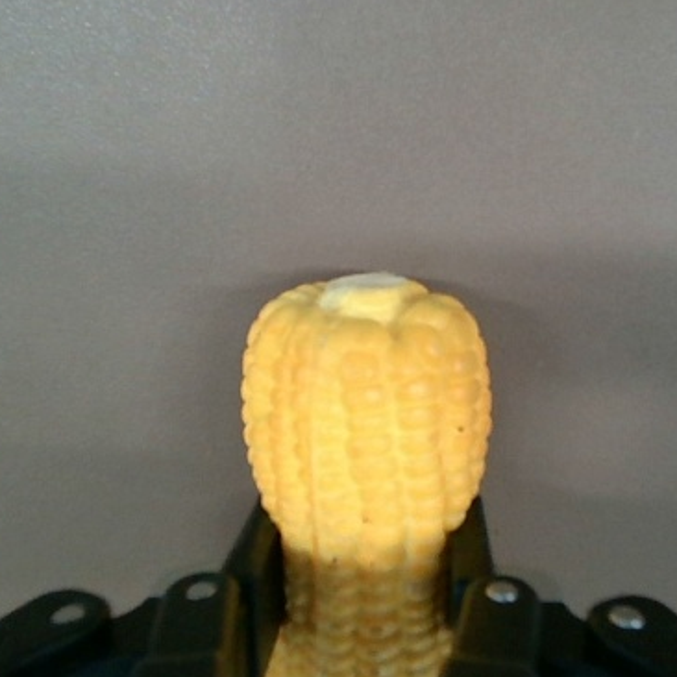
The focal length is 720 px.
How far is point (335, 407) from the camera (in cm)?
12.8
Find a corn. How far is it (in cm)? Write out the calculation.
Pixel: (365, 365)
Opposite edges: (261, 495), (474, 495)
Size in the image = 474 − 261 = 213 px
True size ≈ 4.1 cm
Depth = focal length × true size ÷ size in the image = 720 × 4.1 ÷ 213 = 13.9 cm
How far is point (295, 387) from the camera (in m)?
0.13
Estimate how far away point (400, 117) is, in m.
0.16
